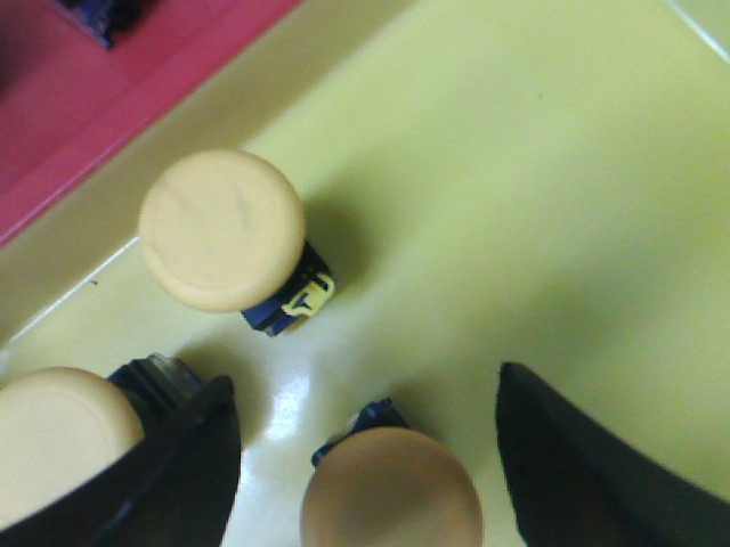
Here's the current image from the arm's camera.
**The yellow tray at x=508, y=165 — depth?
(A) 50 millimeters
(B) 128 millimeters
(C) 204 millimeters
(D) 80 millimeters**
(C)

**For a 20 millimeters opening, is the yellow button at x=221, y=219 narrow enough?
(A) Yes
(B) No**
(B)

